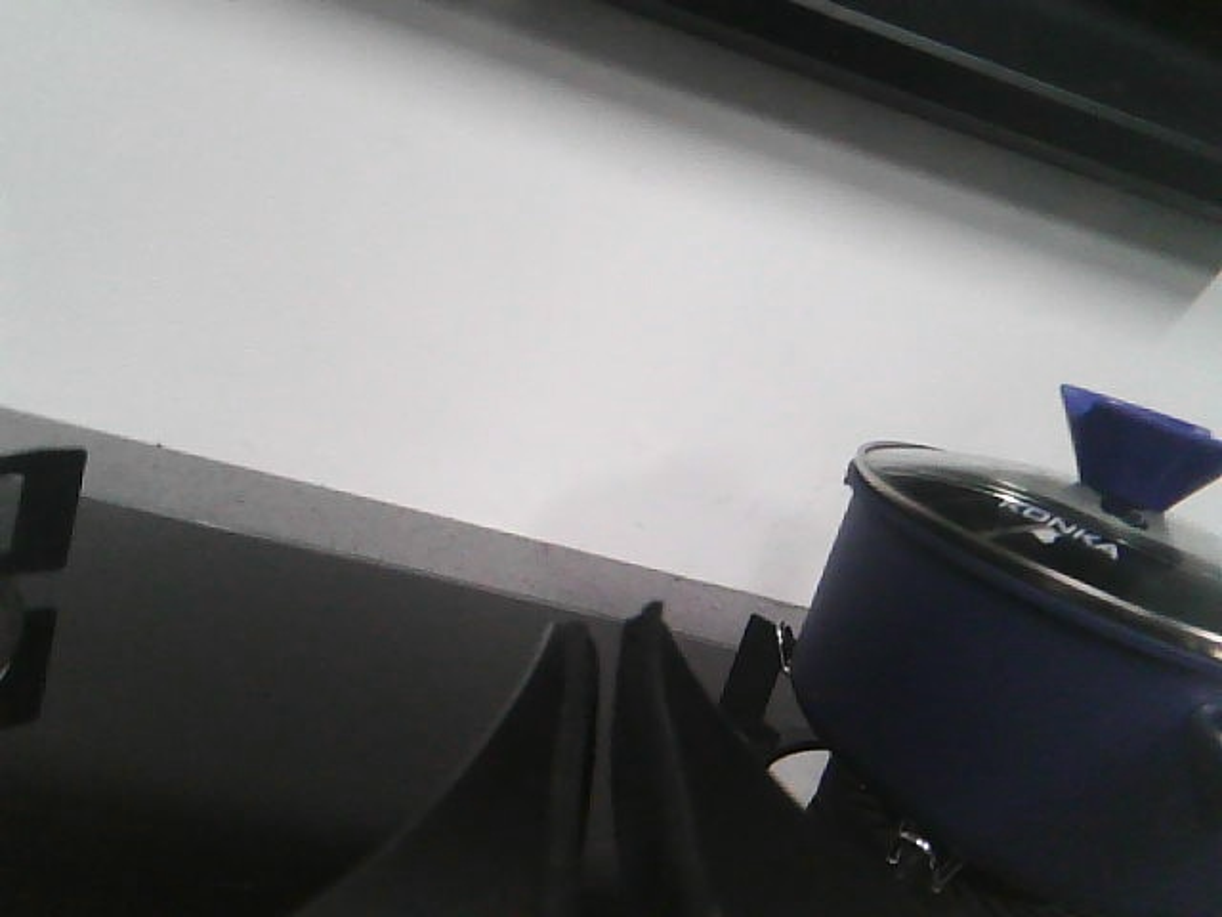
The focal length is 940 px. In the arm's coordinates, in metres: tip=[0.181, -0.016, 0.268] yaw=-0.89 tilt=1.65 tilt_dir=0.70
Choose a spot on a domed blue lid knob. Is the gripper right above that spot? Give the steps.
Domed blue lid knob: pixel (1142, 457)
Where the gripper would land: below the image
Offset right in the image: about 0.167 m
Offset up in the image: about 0.174 m
Image right, in the arm's axes = (cos(yaw), sin(yaw)) = (cos(-0.89), sin(-0.89)) = (0.629, -0.777)
Image up, in the arm's axes = (-sin(yaw), cos(yaw)) = (0.777, 0.629)
Move = offset right * image right + offset up * image up = 0.167 * (0.629, -0.777) + 0.174 * (0.777, 0.629) = (0.240, -0.020) m
Target = tip + move = (0.181, -0.016) + (0.240, -0.020) = (0.421, -0.036) m
Length of the move = sqrt(0.240^2 + (-0.020)^2) = 0.241 m
Lined up (within 0.02 m)? 0.241 >= 0.02, so no
